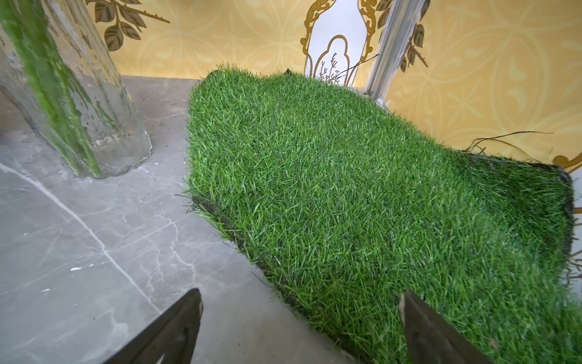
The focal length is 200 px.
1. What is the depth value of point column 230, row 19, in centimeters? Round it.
38
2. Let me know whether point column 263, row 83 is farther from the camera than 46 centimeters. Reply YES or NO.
NO
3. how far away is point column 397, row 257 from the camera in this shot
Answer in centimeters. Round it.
18
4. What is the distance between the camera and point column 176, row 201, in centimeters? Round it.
21
